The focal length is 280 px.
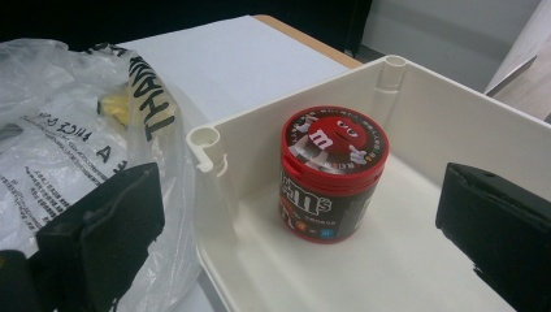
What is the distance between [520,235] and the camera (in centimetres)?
6.4

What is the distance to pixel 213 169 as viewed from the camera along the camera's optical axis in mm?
145

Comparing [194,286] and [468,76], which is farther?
[468,76]

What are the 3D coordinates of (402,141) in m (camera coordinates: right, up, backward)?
(0.117, 0.013, -0.258)

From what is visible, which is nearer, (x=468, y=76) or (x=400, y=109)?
(x=400, y=109)

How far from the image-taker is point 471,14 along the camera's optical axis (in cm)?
120.9

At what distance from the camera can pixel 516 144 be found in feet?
0.62

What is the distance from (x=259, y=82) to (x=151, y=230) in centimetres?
30.1

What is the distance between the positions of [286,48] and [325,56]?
60 millimetres

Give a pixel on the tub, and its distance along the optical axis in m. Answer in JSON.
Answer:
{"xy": [333, 172], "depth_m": 0.151}

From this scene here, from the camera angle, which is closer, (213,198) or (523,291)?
(523,291)

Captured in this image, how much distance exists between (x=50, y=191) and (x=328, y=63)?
34.7 cm

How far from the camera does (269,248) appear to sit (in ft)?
0.65

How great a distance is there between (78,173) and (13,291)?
23.1cm

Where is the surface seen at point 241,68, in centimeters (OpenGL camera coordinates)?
(-4.5, 11.7, -37.9)

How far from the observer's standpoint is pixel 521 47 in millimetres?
1298

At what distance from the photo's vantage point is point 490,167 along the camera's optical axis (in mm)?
207

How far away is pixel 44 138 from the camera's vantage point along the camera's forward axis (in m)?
0.24
